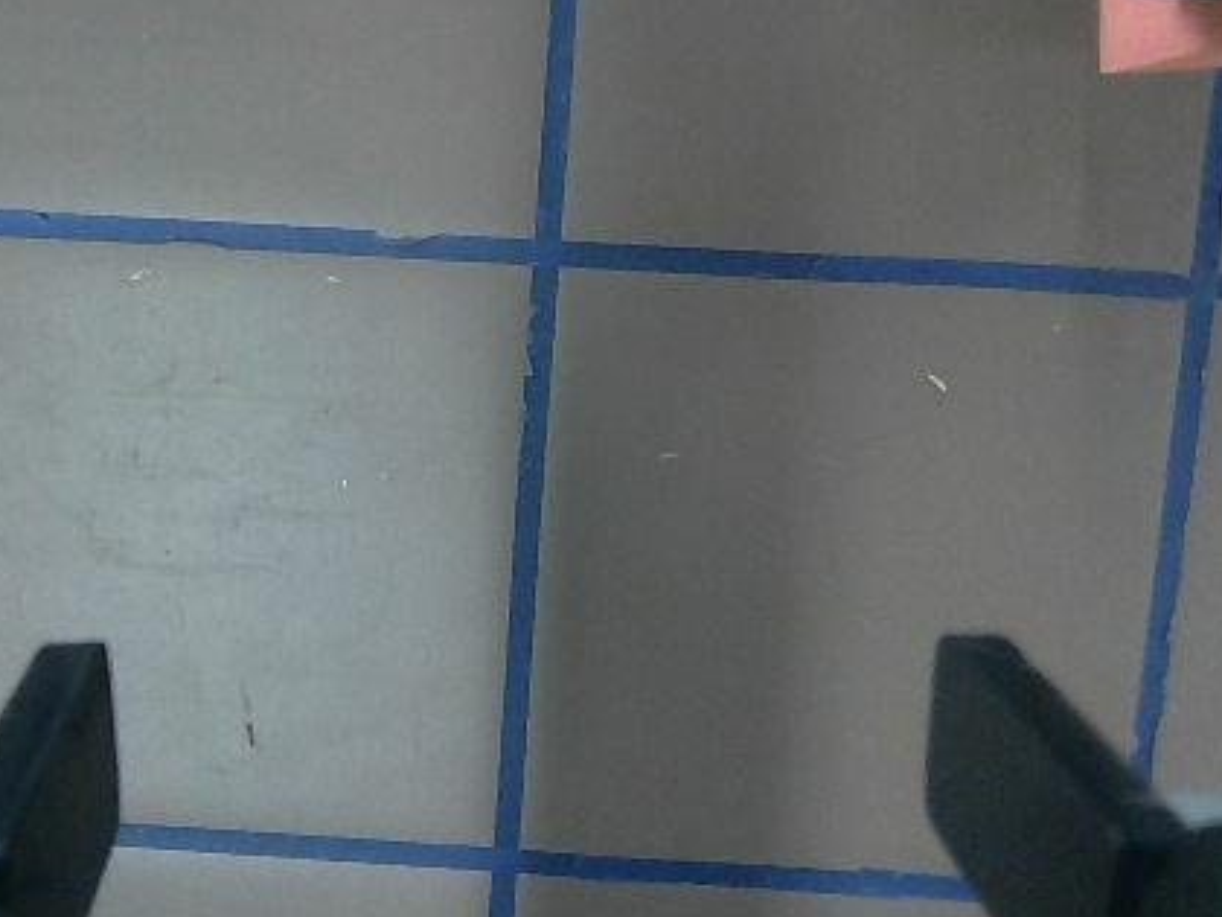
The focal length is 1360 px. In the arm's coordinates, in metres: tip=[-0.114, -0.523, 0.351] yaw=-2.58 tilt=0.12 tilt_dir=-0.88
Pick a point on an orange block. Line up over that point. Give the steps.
Orange block: at (1150, 33)
Where the gripper would land: (490, 359)
Gap right in the picture ≈ 0.194 m
Gap up in the picture ≈ 0.104 m
Picture right, in the arm's axes = (cos(yaw), sin(yaw)) = (cos(-2.58), sin(-2.58)) = (-0.846, -0.533)
Picture up, in the arm's axes = (-sin(yaw), cos(yaw)) = (0.533, -0.846)
Move = gap right · picture right + gap up · picture up = 0.194 · (-0.846, -0.533) + 0.104 · (0.533, -0.846) = (-0.109, -0.191) m
Goal = tip + move = (-0.114, -0.523) + (-0.109, -0.191) = (-0.223, -0.714) m
Distance to move = √((-0.109)² + (-0.191)²) = 0.220 m
Lined up before moving (within 0.02 m)? 0.220 ≥ 0.02, so no
